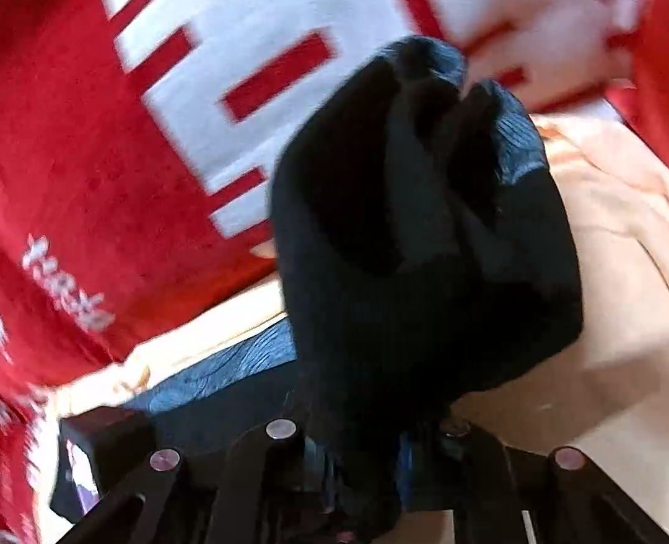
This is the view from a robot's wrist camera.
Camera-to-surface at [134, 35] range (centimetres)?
18.5 cm
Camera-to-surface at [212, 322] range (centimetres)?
35.9 cm
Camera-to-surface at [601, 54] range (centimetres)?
18.1 cm
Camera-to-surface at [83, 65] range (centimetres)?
19.8 cm
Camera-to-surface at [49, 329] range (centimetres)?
44.1 cm
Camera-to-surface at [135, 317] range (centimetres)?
38.5 cm
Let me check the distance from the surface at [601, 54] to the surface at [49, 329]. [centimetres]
69.2 cm
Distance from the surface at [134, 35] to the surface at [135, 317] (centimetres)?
29.7 cm
